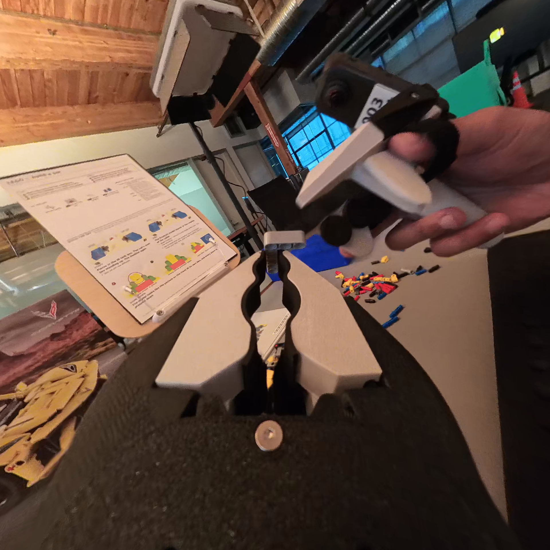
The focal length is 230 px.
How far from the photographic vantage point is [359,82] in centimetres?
19.5

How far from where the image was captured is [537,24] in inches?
146.42

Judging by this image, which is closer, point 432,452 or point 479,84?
point 432,452

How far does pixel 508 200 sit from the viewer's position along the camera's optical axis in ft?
0.53

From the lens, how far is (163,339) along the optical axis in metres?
0.08

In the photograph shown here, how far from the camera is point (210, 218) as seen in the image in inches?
185.32

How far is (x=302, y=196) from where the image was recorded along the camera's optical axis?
123 mm

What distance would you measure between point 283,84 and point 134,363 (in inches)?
253.19

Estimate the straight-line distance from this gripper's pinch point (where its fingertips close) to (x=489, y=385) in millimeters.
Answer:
202

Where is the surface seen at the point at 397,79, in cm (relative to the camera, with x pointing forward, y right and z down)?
(19.5, 10.3, -16.5)

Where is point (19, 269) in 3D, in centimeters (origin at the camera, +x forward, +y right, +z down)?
(310.9, -344.5, -7.1)

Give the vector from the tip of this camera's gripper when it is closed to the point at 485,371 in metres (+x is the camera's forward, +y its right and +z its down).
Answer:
(0.041, 0.177, 0.096)

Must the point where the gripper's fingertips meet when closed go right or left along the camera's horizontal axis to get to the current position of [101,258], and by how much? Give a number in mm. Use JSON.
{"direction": "left", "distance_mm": 359}

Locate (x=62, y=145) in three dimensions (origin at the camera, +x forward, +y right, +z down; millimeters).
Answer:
(3156, -2909, -1773)

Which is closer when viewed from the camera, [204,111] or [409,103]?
[409,103]

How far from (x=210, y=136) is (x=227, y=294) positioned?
573.7cm

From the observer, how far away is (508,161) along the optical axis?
0.14 m

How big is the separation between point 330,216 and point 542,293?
20.6 cm

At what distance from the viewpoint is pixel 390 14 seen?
4.21m

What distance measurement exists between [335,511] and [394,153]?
15.8 centimetres

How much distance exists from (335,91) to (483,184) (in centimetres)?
14.2

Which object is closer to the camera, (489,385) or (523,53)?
(489,385)

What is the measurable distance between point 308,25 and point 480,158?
5819mm

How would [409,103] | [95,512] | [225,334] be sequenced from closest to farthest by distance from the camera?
[95,512] < [225,334] < [409,103]

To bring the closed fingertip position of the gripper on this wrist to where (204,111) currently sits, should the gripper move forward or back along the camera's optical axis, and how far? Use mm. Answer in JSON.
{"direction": "forward", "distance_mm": 671}

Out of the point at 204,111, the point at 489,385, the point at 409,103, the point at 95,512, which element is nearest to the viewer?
the point at 95,512

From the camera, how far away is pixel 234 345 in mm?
74
